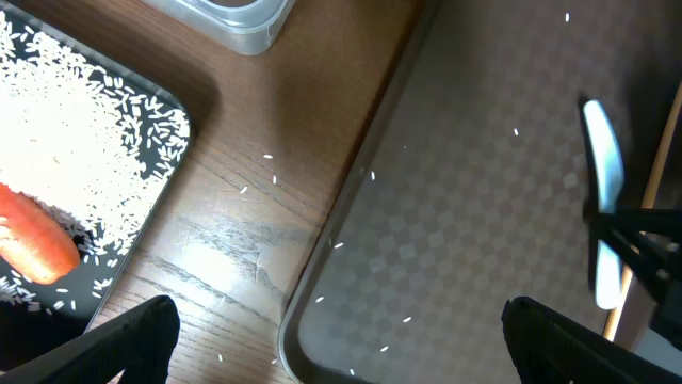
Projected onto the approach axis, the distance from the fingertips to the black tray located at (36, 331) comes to 0.09 m.
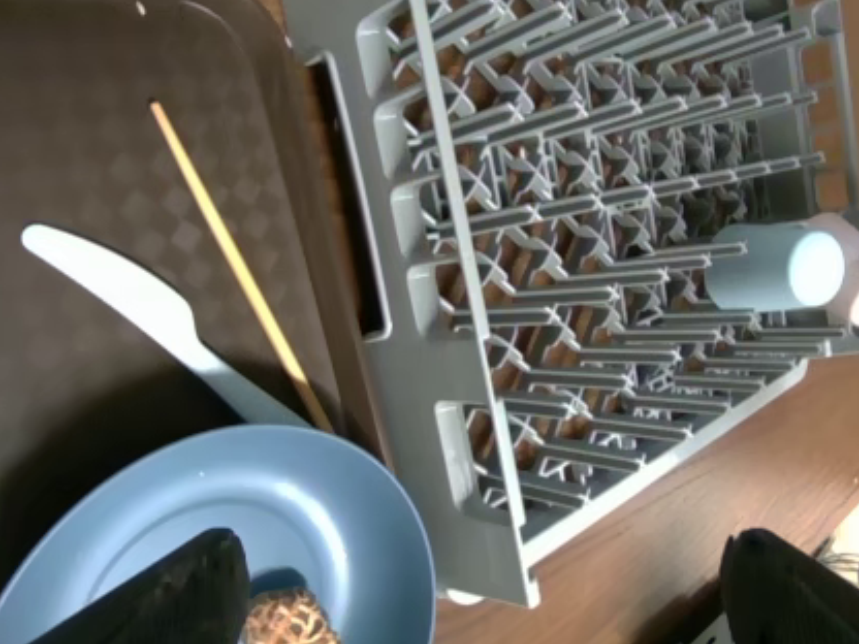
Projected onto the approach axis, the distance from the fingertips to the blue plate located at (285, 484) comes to 0.19 m.
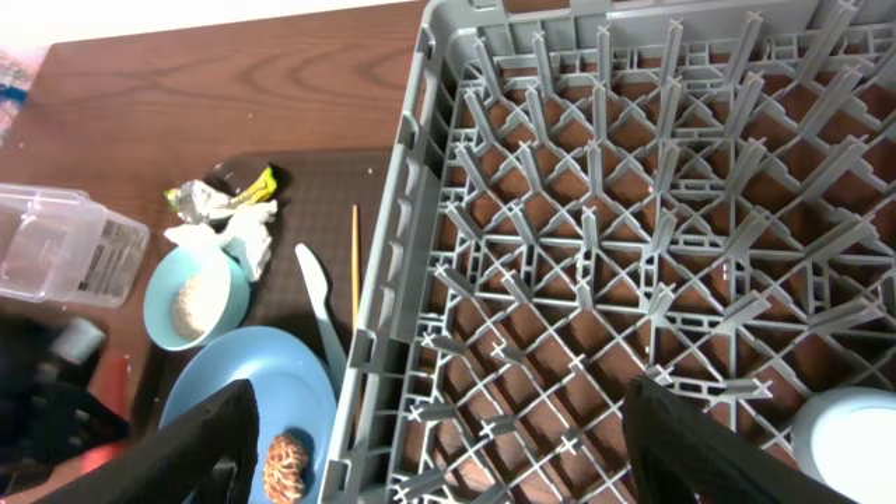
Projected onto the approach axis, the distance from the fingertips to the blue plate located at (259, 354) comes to 0.30 m.
